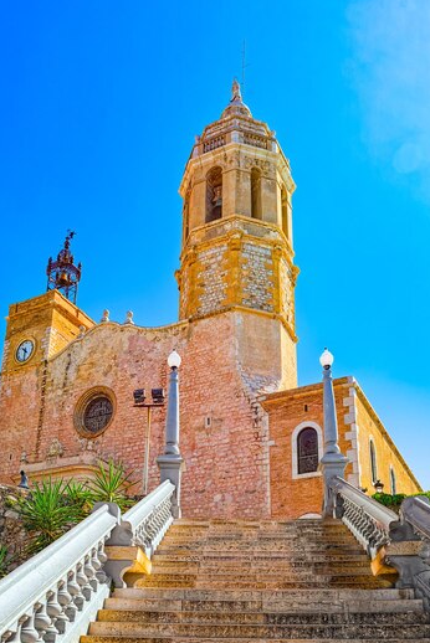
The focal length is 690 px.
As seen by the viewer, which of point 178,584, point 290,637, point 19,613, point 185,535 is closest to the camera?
point 19,613

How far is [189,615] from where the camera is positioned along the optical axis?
6.08 m

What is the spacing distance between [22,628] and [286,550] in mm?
4632

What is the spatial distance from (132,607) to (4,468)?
2102cm

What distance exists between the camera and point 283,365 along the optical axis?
22.4m

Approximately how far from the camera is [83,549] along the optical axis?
6.09 m

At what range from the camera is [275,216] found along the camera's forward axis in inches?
980

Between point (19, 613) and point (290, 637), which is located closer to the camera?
point (19, 613)

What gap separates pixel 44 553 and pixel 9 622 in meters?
1.18

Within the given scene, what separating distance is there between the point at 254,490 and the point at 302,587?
12.7 m

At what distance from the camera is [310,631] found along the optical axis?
5.75m

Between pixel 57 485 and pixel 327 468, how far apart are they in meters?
4.98

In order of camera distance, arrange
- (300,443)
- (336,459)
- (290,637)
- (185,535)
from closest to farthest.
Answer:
(290,637) < (185,535) < (336,459) < (300,443)

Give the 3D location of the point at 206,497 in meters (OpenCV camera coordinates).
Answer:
(-0.24, 5.12, 20.30)

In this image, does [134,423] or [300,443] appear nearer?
[300,443]

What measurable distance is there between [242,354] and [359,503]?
1255cm

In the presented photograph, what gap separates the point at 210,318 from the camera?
74.9ft

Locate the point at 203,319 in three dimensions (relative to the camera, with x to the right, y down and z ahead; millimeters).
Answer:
(-396, -67, 23024)

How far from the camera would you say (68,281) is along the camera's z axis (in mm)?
33108

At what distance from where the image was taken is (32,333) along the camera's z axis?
1125 inches

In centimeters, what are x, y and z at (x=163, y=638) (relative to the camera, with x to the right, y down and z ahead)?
(-41, 252, 555)

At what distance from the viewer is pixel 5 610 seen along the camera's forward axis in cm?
413

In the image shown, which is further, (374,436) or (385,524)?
(374,436)
